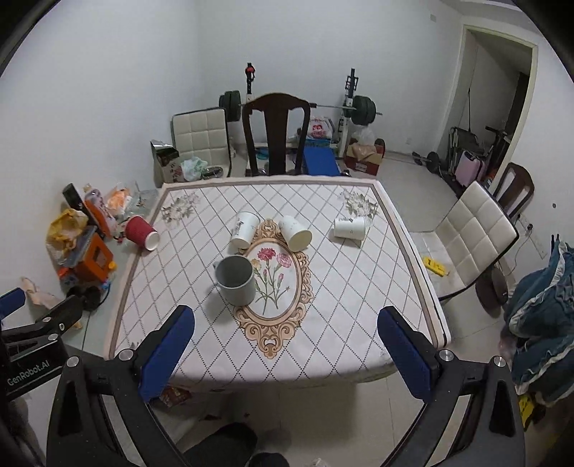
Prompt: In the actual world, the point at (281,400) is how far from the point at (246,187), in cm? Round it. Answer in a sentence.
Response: Between the point at (281,400) and the point at (246,187), the distance is 99 centimeters.

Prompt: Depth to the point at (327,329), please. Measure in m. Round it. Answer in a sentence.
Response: From the viewpoint of this photo, the point at (327,329) is 0.47 meters away.

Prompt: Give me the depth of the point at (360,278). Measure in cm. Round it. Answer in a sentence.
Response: The point at (360,278) sits 56 centimeters from the camera.

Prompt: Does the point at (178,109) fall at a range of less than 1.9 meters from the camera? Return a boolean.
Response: True

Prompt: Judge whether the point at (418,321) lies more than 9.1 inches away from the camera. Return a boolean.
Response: True

